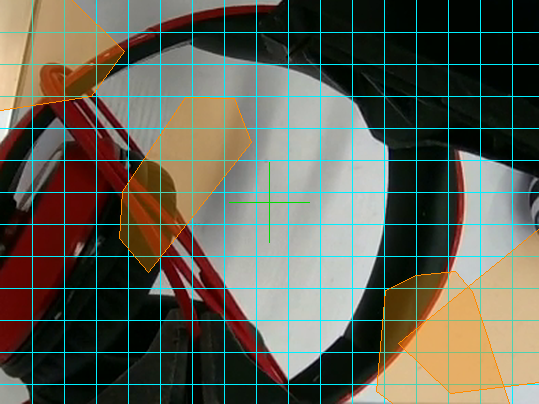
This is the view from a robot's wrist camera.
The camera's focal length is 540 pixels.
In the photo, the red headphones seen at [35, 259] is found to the left of the gripper.
